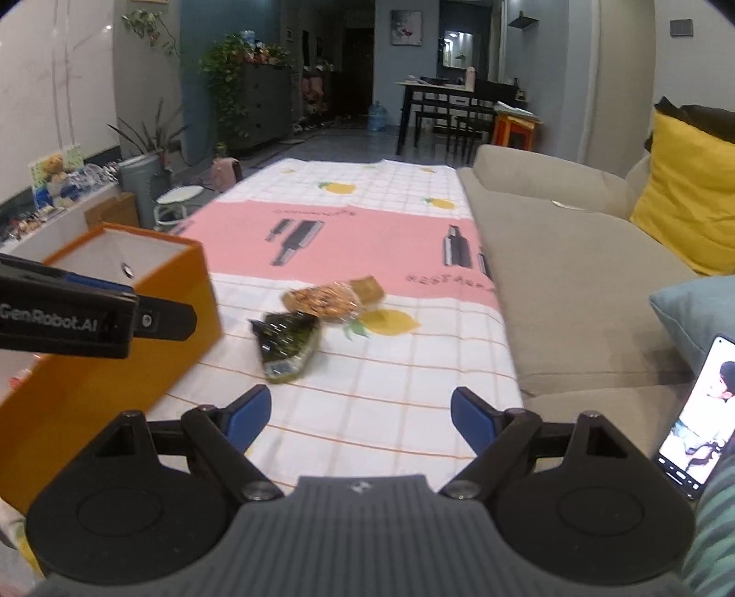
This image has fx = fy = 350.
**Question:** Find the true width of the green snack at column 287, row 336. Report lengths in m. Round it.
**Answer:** 0.06

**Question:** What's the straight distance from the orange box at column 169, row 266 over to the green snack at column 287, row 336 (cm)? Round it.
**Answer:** 13

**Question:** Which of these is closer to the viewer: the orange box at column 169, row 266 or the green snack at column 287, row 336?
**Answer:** orange box

